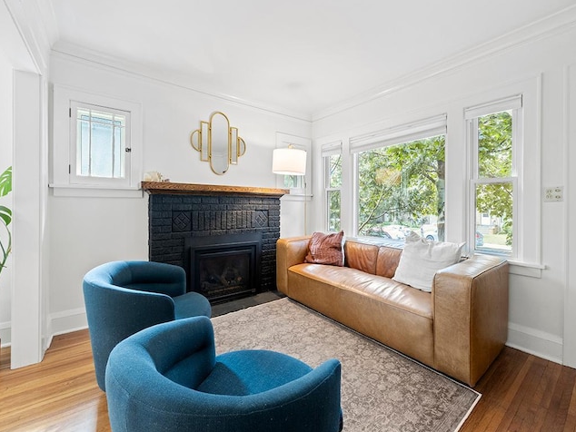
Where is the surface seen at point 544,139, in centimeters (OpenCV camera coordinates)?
(197, -59, 210)

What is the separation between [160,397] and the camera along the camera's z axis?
0.60m

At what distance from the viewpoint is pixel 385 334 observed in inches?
83.5

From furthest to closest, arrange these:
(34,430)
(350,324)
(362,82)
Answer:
(362,82) → (350,324) → (34,430)

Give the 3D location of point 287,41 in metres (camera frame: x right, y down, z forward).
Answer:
(0.00, -1.48, 2.32)

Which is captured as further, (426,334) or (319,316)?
(319,316)

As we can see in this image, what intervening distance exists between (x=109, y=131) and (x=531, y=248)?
3.85m

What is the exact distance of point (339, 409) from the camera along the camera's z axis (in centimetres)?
89

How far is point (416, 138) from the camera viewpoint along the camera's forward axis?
2.98 metres

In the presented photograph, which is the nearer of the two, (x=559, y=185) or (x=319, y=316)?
(x=559, y=185)

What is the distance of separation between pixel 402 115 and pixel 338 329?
2.36m

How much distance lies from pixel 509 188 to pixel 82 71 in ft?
12.8

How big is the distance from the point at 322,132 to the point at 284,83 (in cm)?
111

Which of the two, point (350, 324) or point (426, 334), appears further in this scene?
point (350, 324)

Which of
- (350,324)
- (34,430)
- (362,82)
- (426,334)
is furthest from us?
(362,82)

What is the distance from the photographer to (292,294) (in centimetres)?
316

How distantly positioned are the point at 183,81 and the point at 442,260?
10.3 ft

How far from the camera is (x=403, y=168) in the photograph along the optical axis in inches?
126

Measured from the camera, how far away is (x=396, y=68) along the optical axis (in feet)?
9.11

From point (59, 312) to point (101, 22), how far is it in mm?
2456

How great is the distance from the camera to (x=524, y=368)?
194 centimetres

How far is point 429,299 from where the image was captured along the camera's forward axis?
2081mm

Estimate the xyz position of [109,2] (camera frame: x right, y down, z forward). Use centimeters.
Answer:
(-124, -149, 191)
